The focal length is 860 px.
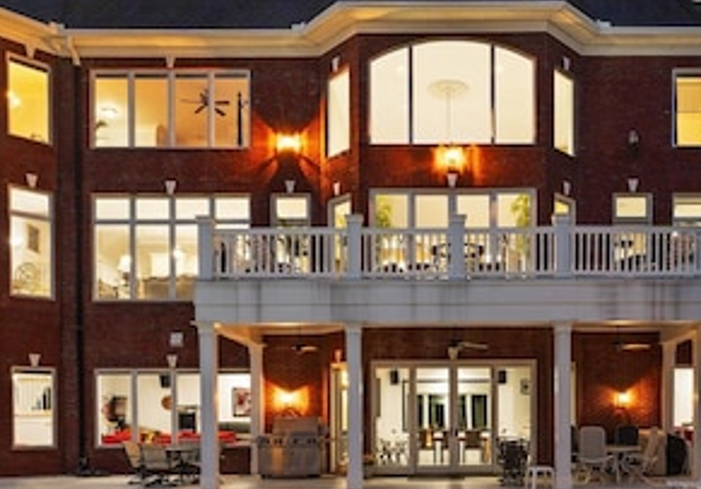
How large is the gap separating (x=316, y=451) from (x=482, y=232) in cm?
578

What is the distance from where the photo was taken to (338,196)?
1792 cm

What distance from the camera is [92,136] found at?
63.5 ft

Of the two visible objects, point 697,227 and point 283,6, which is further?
point 283,6

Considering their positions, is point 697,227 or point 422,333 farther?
point 422,333

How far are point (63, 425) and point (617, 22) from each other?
48.2ft

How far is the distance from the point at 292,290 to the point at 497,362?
504cm

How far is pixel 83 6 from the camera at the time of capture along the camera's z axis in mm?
20515

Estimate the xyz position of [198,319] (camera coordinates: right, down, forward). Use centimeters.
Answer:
(-250, 127, 1470)

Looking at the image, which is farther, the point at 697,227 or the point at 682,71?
the point at 682,71

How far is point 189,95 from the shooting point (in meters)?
19.3

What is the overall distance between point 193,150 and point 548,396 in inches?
363

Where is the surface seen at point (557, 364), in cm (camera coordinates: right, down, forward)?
(347, 201, 1393)

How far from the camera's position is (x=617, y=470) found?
15378 millimetres

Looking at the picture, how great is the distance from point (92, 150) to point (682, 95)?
506 inches

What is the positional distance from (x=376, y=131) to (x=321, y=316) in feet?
15.2

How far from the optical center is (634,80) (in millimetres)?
18080

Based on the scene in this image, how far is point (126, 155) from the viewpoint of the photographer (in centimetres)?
1928

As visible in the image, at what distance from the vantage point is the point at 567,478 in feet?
45.7

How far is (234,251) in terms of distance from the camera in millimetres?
15002

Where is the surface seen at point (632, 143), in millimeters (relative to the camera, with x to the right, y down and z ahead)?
(6061, -2169, 17919)
